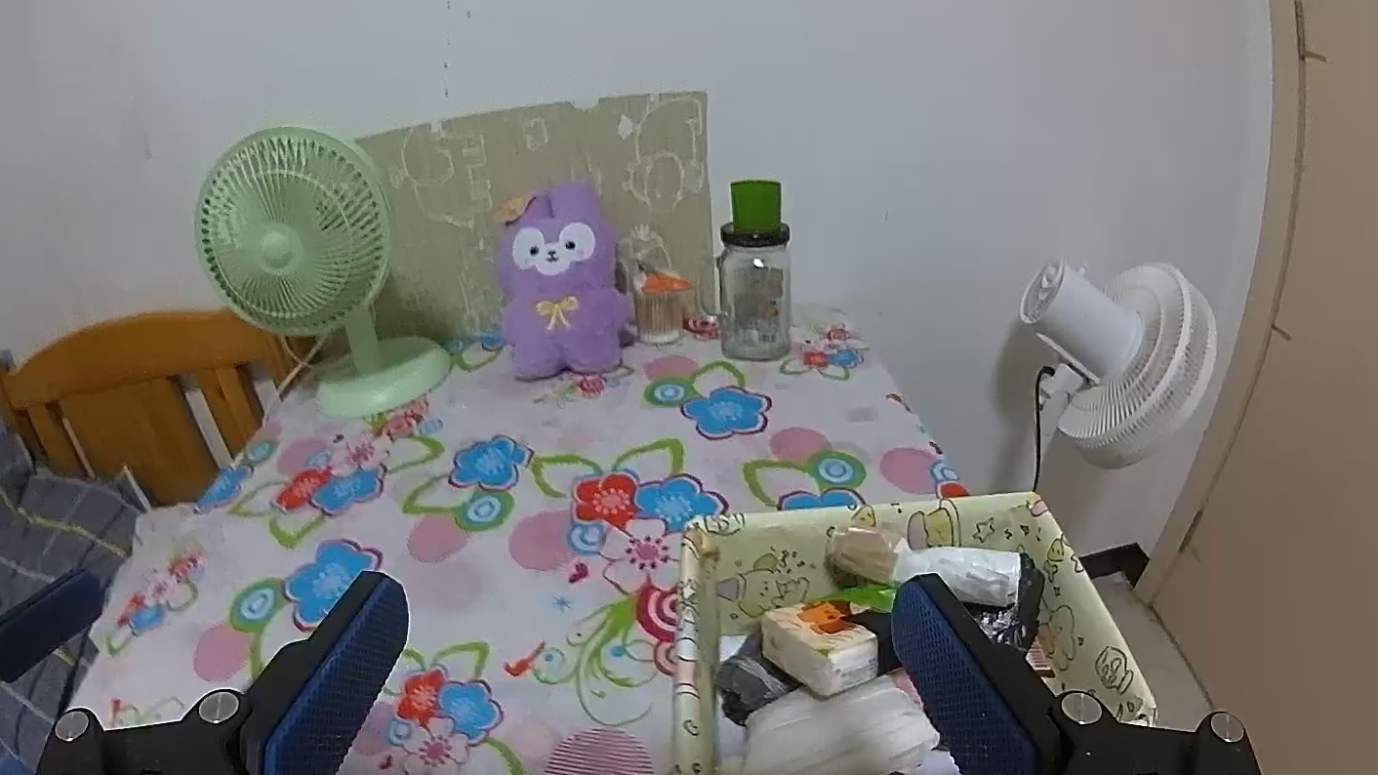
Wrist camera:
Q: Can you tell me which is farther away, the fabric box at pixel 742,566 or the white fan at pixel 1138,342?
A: the white fan
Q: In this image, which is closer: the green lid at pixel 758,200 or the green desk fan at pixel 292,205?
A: the green desk fan
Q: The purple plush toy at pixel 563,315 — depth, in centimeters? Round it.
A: 62 centimeters
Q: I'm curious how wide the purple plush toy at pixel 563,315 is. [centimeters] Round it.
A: 13 centimeters
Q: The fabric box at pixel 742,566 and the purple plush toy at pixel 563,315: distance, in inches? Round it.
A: 15 inches
